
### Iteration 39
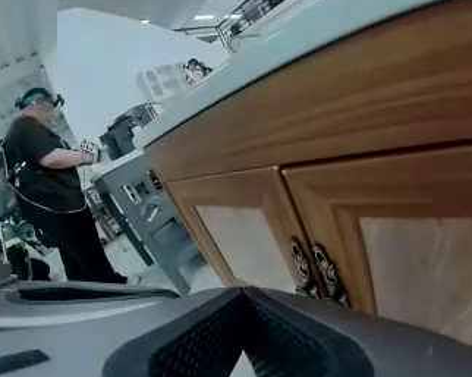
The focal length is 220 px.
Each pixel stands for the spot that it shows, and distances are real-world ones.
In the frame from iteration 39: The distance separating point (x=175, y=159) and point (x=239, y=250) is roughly 17.1 cm.

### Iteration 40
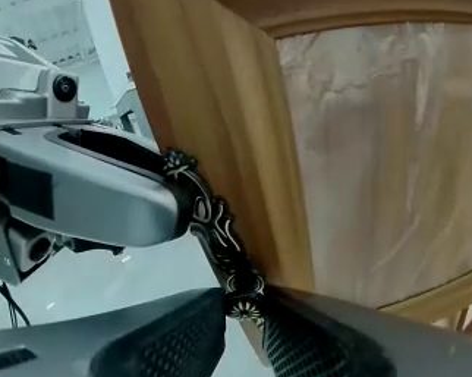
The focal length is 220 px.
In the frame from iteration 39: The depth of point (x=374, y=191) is 13.6 cm.
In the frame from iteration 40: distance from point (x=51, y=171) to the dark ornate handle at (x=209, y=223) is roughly 6.6 cm

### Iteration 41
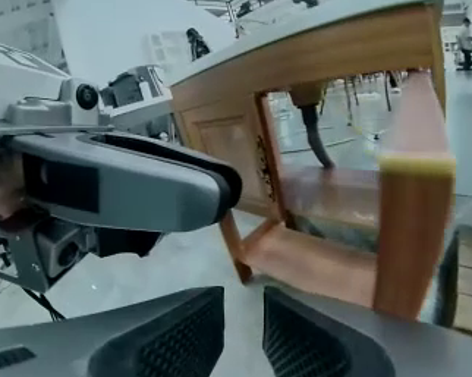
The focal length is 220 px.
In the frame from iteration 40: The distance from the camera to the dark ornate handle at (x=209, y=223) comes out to 9.9 cm.
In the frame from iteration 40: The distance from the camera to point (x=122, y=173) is 7.1 cm.
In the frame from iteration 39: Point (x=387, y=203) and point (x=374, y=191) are 1.3 cm apart.
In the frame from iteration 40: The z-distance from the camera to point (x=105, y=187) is 6.5 cm.
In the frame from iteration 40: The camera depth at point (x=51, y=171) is 6.3 cm.
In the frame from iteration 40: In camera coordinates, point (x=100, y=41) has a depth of 244.8 cm.
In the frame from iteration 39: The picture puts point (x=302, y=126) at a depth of 14.8 cm.
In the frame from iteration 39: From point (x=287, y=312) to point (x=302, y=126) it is 11.9 cm.
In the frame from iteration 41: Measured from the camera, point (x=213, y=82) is 43.4 cm away.
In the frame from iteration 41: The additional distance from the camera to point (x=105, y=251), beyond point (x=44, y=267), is 4.1 cm.
